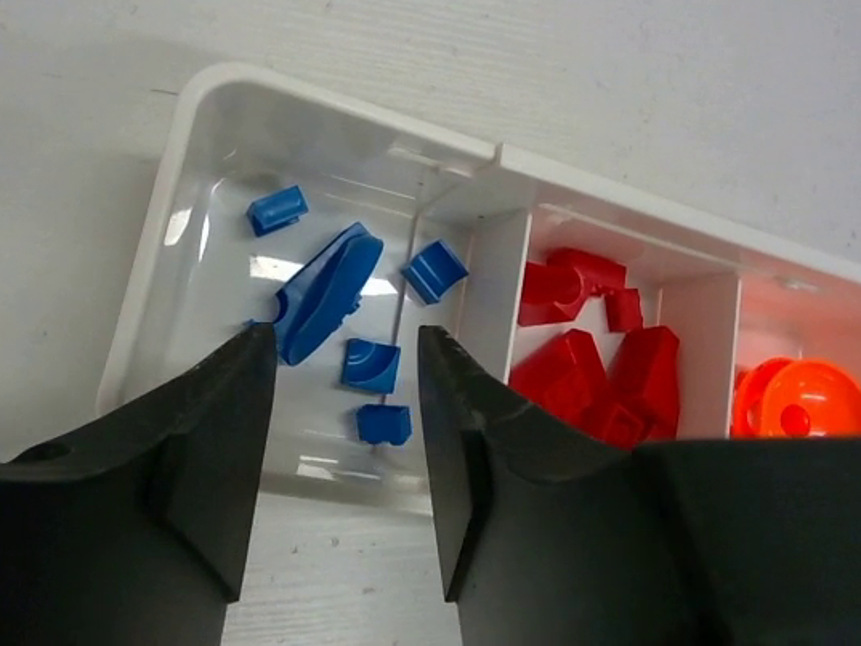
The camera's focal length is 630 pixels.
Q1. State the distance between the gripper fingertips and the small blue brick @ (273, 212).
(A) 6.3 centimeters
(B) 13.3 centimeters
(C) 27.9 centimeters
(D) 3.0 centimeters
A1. A

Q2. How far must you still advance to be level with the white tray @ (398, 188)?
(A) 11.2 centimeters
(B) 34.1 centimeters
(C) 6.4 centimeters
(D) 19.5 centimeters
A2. C

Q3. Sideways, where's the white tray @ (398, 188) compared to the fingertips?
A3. 1.2 centimeters to the right.

